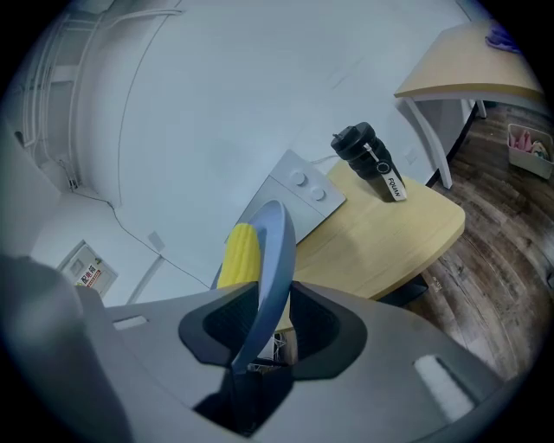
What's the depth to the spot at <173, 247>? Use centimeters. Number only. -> 108.5
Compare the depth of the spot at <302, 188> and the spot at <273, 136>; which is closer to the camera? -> spot at <302, 188>
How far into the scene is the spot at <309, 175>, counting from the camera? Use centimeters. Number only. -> 35.7
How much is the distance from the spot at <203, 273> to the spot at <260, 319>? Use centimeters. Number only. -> 140.4
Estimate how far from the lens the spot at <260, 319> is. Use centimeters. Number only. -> 8.9
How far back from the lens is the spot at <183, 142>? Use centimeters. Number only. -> 58.9
